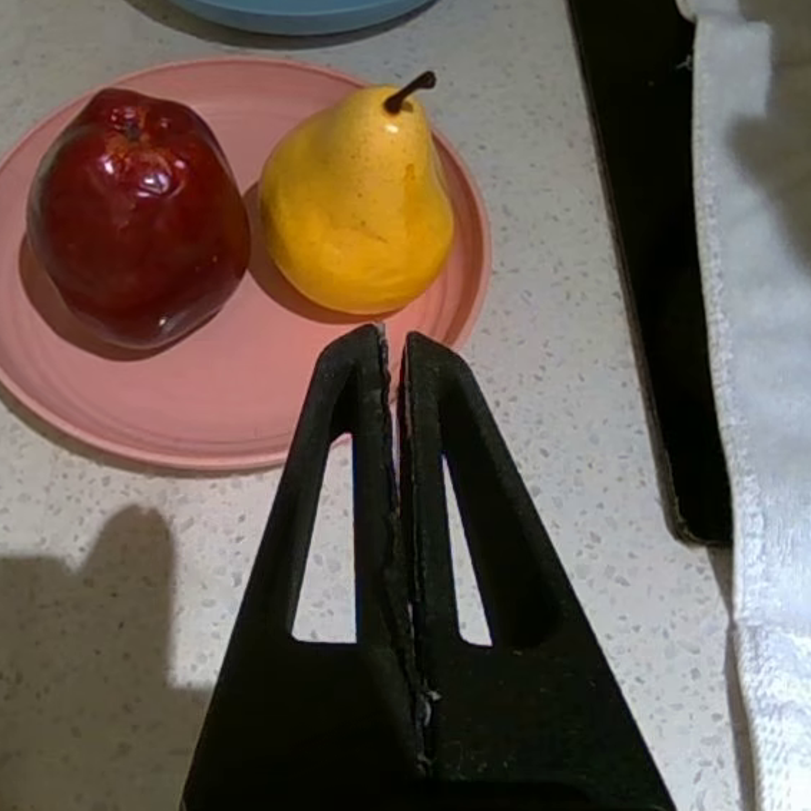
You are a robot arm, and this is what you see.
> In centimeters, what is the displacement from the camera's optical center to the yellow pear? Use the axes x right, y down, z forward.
(2.1, -6.7, 30.3)
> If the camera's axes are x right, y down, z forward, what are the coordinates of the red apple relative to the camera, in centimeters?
(-4.7, -5.3, 28.8)
